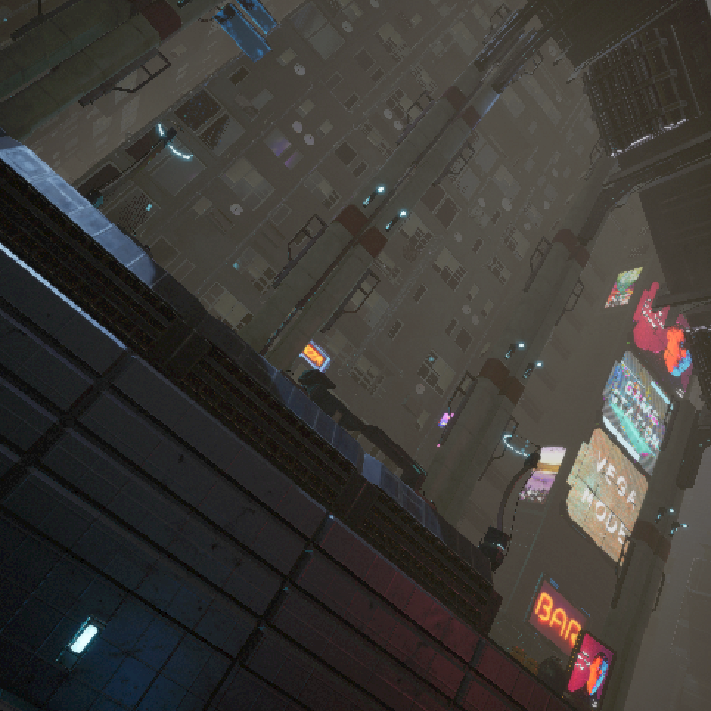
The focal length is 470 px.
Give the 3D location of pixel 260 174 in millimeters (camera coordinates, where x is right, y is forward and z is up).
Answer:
(-5006, 23977, 9447)

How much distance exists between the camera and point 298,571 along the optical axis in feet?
36.5

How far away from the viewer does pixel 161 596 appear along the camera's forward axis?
9542 mm

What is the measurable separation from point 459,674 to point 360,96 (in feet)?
92.7

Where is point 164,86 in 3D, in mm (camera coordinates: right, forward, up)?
(-13996, 32917, 19689)

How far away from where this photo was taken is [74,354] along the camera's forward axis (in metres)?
9.16

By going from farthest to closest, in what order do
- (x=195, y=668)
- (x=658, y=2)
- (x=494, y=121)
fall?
(x=494, y=121) > (x=658, y=2) > (x=195, y=668)

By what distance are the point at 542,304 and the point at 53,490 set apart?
69.7ft

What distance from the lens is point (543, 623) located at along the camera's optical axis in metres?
29.0

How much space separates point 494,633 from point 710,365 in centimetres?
1919

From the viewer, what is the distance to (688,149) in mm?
22543

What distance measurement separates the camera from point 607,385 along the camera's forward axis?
34644 millimetres

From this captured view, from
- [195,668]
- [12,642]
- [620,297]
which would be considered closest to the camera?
[12,642]

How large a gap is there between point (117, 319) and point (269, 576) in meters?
6.73

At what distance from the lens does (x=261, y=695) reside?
34.7 feet

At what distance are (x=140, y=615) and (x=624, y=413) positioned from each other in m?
34.7

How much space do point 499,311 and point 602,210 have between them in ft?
27.4

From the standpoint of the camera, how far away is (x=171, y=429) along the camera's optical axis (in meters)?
9.96

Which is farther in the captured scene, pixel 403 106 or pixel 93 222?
pixel 403 106

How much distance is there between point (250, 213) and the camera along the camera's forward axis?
23.4 metres

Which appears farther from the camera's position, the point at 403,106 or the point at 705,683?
the point at 705,683

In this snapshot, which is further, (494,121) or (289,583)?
(494,121)

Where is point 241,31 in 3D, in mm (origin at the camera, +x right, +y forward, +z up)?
(-4585, 18070, 12923)
